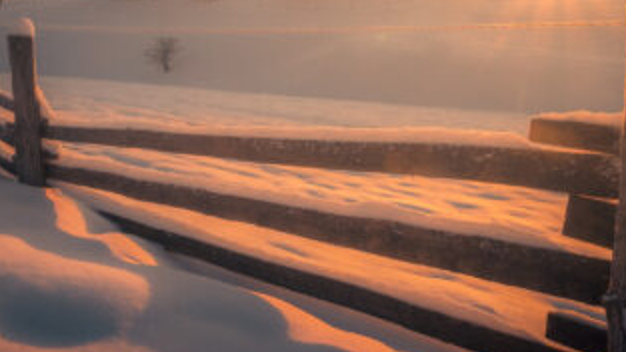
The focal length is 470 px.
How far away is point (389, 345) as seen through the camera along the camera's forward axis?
2.31m

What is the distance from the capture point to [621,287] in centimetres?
191

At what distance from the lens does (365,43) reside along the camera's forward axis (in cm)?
2293

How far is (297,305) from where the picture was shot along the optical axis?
98.5 inches

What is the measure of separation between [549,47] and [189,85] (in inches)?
629

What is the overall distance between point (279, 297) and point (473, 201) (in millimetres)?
3667

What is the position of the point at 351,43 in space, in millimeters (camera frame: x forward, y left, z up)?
(23005, -1667, 6550)

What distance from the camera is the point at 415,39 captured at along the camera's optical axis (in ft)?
75.9

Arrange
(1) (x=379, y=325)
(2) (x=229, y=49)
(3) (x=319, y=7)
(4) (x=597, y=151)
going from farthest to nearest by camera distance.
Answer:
(3) (x=319, y=7) > (2) (x=229, y=49) > (1) (x=379, y=325) > (4) (x=597, y=151)

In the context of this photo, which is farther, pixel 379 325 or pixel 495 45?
pixel 495 45

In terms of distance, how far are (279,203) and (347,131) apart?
0.60 m

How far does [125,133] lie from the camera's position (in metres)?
3.02

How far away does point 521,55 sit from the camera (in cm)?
2142

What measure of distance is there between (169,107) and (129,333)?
871 centimetres

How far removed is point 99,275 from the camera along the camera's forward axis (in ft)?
6.67

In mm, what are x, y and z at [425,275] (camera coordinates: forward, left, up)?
(3503, -706, -649)

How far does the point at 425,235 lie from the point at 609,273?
0.64m

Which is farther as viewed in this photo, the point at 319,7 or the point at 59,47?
the point at 319,7

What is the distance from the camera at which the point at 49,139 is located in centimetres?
328

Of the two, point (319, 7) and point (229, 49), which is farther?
point (319, 7)

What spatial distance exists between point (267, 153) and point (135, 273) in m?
0.93

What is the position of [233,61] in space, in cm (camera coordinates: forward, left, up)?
(2123, 384, 545)

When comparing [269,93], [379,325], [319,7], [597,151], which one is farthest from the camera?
[319,7]
